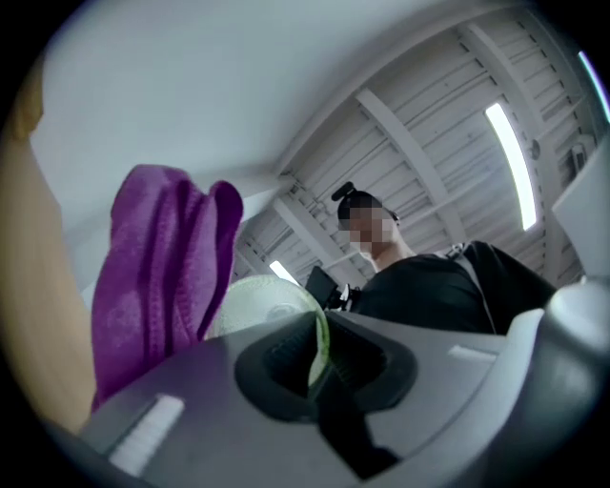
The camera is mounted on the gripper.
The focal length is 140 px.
depth at the spot at (282, 272): 2.0m
front-most of the spot at (277, 134), the mug at (262, 305): the mug at (262, 305)
point-to-point distance the spot at (282, 272)–the mug at (262, 305): 2.0m
